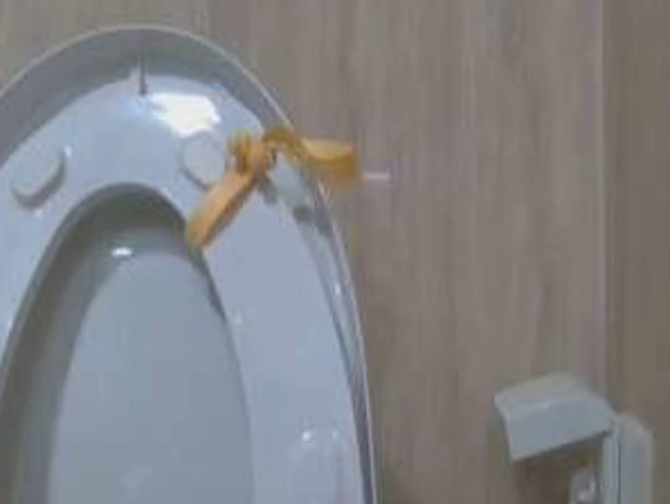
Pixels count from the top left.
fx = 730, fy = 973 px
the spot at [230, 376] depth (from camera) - 0.605 m
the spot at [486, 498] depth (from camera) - 0.894 m
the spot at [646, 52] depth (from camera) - 0.750 m
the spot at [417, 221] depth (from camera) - 0.897 m
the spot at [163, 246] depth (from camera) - 0.625 m
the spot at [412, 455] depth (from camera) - 0.899 m
